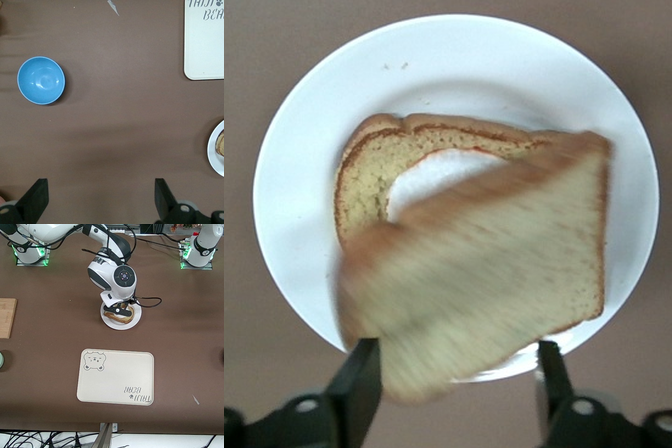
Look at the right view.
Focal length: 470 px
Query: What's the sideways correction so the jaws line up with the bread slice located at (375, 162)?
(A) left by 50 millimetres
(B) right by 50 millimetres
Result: A
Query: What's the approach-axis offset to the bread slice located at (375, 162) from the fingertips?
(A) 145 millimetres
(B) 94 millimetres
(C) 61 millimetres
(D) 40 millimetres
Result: B
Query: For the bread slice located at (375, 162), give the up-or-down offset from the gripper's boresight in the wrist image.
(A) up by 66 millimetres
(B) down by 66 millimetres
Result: A
